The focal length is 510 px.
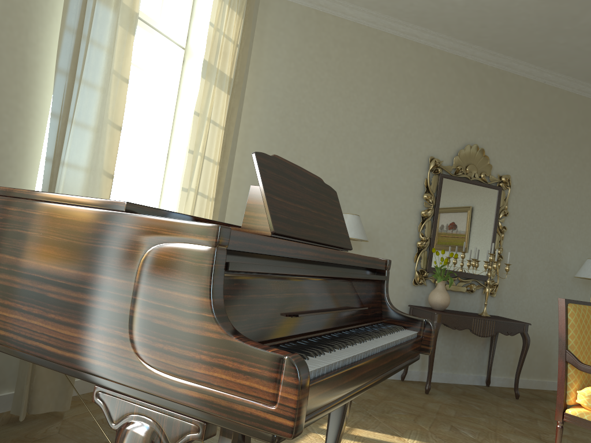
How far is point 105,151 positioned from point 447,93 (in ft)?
12.4

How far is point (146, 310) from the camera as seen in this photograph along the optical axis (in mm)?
1192

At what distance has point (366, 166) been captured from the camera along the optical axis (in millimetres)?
5149

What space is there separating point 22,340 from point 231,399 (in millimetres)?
654

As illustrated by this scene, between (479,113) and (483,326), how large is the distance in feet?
7.56

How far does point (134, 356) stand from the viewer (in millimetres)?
1193

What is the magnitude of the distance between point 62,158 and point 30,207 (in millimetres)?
1584

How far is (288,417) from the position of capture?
101cm

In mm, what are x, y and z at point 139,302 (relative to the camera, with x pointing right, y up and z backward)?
(-368, -191, -1205)

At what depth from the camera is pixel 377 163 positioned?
5.19 m

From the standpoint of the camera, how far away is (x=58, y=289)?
1322 millimetres

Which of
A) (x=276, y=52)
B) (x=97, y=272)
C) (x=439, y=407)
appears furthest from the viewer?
(x=276, y=52)

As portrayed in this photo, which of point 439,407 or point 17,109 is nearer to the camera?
point 17,109

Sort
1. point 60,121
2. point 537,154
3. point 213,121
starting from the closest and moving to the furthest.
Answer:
point 60,121 → point 213,121 → point 537,154

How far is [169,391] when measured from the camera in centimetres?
114

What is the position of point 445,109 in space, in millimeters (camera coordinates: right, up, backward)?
(1606, 1199, -5468)

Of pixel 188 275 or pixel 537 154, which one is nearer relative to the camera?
pixel 188 275

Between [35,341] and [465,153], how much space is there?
500cm

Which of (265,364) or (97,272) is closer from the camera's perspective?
(265,364)

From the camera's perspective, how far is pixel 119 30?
10.2 feet

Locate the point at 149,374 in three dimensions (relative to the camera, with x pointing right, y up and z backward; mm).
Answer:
(-334, -348, -1167)

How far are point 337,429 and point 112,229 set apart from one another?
1.64m

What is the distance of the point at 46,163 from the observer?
109 inches
